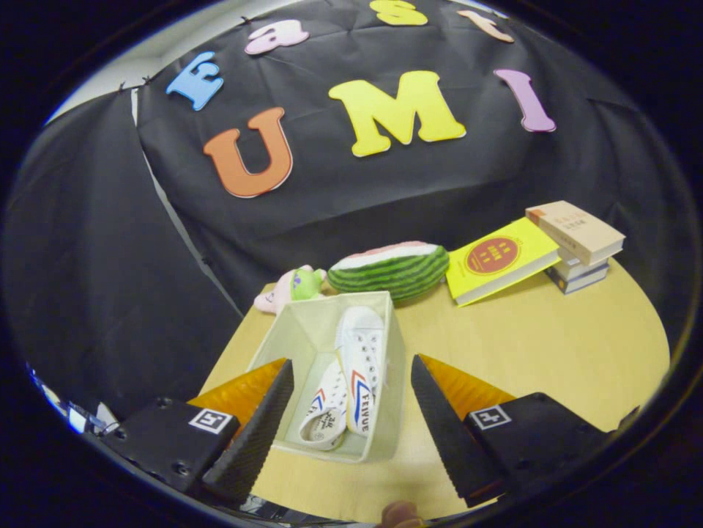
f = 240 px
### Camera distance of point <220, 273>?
About 0.976 meters.

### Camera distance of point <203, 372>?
About 0.803 meters.

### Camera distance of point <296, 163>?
About 0.679 meters.

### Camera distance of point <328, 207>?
About 0.744 meters.

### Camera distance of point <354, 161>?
About 0.662 meters.

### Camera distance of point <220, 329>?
About 0.931 meters.

